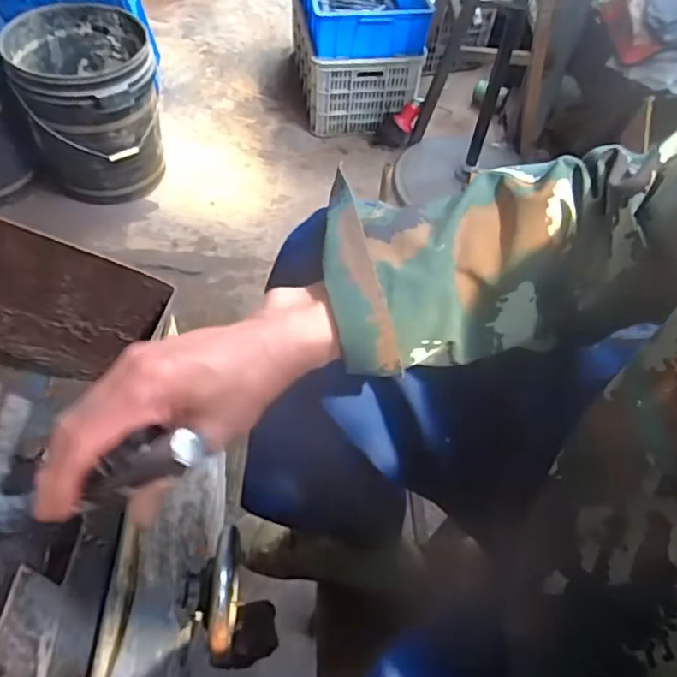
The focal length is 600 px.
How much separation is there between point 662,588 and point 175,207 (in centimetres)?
171.3

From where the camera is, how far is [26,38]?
1.586m

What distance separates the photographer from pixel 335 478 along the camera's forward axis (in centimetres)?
60.9

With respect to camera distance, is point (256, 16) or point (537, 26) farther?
point (256, 16)

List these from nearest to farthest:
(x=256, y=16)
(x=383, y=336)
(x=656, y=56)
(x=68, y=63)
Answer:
(x=383, y=336) → (x=656, y=56) → (x=68, y=63) → (x=256, y=16)

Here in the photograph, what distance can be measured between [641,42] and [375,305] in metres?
1.556

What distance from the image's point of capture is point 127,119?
156.1 centimetres

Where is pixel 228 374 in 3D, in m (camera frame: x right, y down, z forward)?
(-0.061, 0.019, 0.334)

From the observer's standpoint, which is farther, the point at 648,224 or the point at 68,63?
the point at 68,63

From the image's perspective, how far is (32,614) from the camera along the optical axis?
36.9cm

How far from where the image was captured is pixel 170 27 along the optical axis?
7.754 ft

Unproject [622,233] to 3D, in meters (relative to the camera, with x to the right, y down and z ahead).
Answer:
(0.156, -0.058, 0.320)

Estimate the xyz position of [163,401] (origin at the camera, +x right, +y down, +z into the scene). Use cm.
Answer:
(-9.2, 3.3, 31.9)

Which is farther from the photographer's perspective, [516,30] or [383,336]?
[516,30]

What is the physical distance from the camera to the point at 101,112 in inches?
58.13

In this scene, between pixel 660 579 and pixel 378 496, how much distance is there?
0.324 m

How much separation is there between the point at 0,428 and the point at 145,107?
139.9cm

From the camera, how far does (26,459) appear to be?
0.556 meters

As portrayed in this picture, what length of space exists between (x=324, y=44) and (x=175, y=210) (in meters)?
0.672

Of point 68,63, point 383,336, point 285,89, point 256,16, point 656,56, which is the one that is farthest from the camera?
point 256,16

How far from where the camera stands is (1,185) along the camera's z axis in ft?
5.445

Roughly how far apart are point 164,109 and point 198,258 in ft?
2.315

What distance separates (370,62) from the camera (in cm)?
180.4
